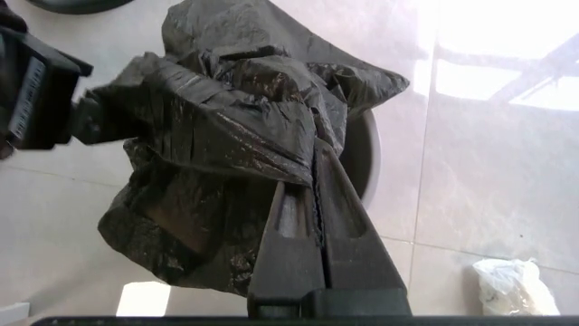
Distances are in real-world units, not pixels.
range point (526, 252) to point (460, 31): 0.446 m.
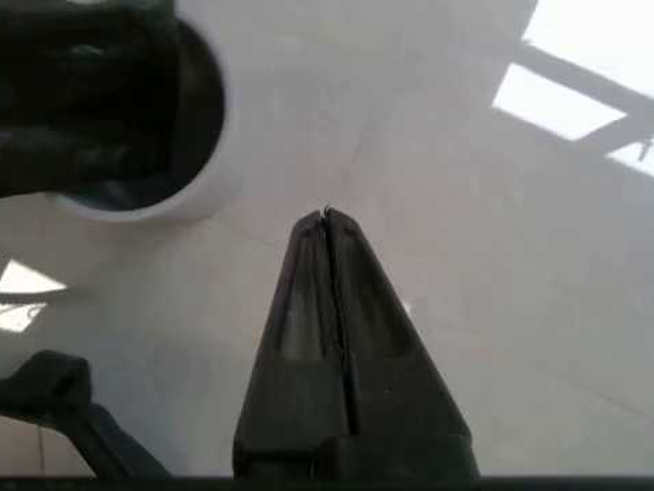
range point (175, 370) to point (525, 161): 0.652 m.
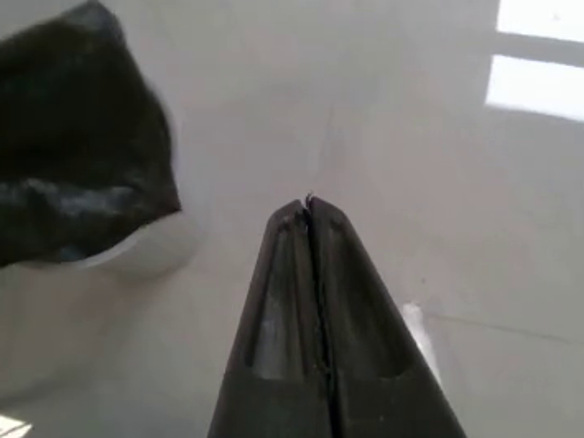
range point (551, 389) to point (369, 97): 0.421 m.
